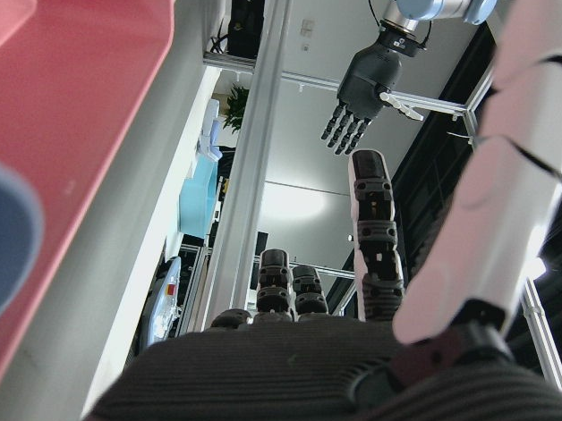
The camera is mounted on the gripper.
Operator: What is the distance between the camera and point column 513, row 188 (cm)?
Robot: Estimated at 8.5 cm.
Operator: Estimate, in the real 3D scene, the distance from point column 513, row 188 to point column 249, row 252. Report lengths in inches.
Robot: Roughly 17.1 in.
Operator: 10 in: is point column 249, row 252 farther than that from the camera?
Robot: Yes.
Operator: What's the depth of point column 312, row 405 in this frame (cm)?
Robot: I'd say 8.1 cm.
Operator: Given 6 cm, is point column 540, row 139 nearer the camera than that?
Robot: No.
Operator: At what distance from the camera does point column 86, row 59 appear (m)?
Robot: Approximately 0.317 m.
